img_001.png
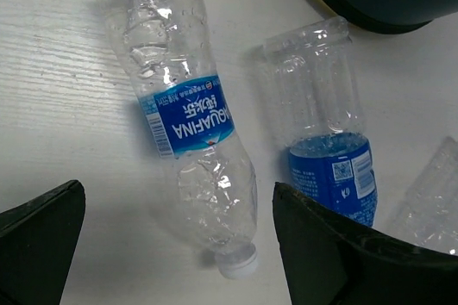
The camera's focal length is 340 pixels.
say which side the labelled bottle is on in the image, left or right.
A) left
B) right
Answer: A)
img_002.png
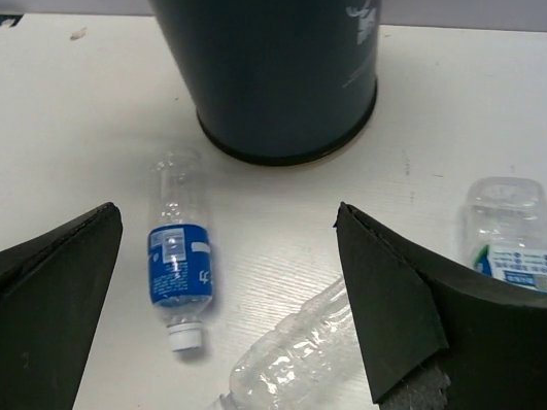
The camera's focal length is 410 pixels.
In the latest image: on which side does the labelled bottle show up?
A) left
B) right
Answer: A)
